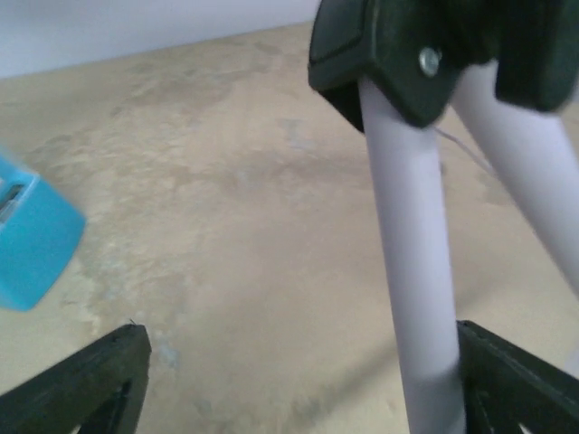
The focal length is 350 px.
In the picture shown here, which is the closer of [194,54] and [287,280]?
[287,280]

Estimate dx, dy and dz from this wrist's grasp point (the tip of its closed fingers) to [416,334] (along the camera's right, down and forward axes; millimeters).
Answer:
(28, -7, -15)

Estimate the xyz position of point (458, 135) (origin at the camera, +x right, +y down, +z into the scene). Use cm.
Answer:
(19.9, -9.8, 41.7)

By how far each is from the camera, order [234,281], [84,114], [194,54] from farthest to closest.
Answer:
[194,54], [84,114], [234,281]

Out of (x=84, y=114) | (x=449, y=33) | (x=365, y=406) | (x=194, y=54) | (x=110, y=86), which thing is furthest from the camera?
(x=194, y=54)

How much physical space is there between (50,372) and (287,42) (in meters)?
0.555

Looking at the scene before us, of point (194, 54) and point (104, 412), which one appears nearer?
point (104, 412)

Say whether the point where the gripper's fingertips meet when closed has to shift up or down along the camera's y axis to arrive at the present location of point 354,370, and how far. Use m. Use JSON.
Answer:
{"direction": "down", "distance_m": 0.076}

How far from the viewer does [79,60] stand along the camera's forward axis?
0.474 meters

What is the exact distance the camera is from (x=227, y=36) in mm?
538

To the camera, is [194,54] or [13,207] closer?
[13,207]

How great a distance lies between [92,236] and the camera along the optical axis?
313 millimetres

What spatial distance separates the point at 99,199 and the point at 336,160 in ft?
0.791

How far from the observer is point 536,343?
27.0cm

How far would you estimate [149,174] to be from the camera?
0.361 metres

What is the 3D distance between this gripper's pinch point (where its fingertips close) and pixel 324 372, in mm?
176

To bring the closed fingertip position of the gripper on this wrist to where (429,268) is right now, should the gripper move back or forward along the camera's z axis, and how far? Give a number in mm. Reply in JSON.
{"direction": "back", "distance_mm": 19}

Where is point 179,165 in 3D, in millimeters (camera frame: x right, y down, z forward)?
(-116, -56, 370)

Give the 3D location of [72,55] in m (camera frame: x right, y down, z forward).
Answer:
(-0.292, -0.218, 0.468)

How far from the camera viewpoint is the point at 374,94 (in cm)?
7.2

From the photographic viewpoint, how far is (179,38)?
0.513 m

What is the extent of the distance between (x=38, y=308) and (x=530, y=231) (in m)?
0.434

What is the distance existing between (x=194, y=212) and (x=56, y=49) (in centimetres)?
32.6

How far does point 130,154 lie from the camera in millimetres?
377

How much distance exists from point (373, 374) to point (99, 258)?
24.1 cm

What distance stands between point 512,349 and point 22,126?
496 millimetres

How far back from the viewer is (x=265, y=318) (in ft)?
0.901
